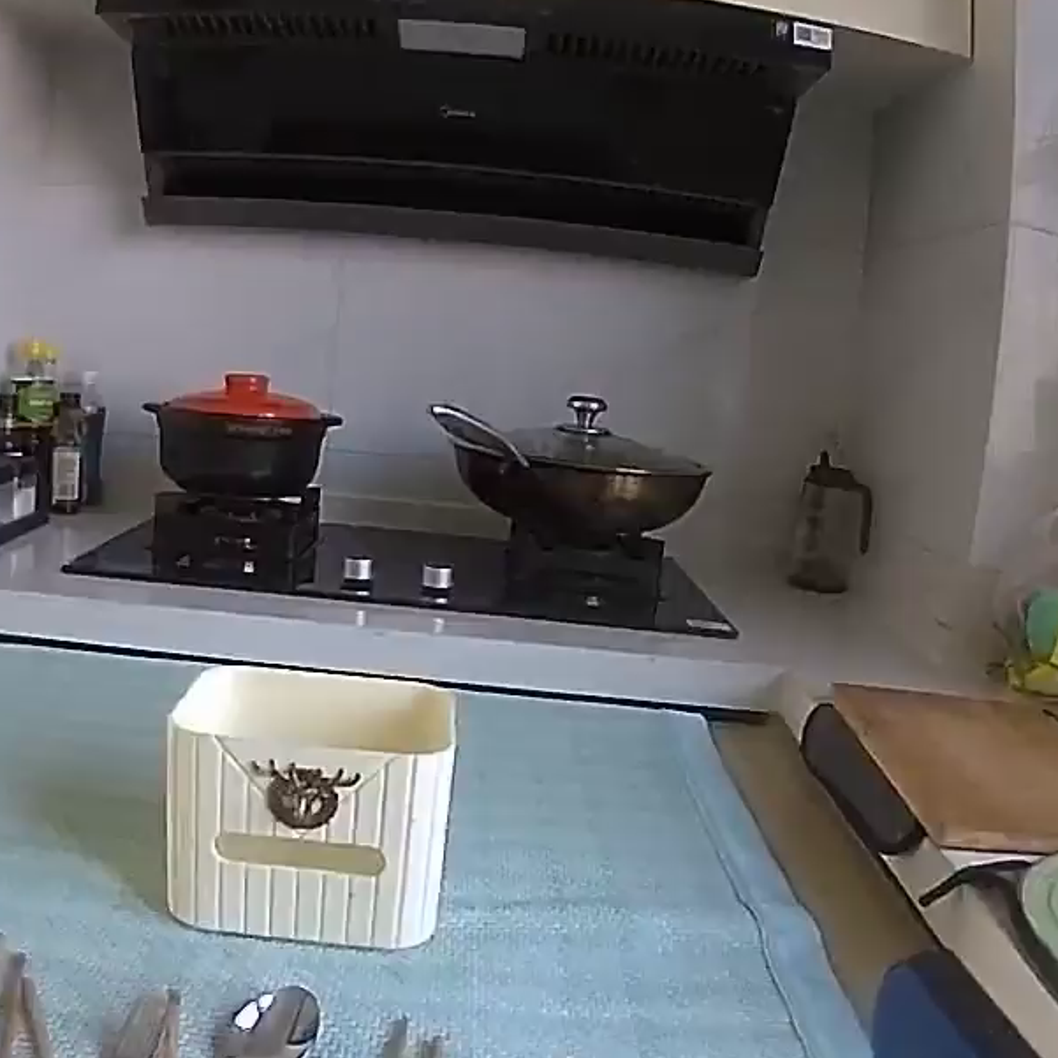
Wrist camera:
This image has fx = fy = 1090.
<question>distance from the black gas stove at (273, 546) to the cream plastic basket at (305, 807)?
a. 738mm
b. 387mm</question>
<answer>a</answer>
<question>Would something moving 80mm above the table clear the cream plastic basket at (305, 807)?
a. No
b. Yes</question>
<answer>a</answer>
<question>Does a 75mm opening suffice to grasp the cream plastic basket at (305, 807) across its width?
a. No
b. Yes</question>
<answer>a</answer>
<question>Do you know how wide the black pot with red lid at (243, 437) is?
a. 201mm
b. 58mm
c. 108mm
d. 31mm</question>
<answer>a</answer>
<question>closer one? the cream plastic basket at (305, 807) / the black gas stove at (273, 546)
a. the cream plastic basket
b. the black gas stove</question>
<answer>a</answer>
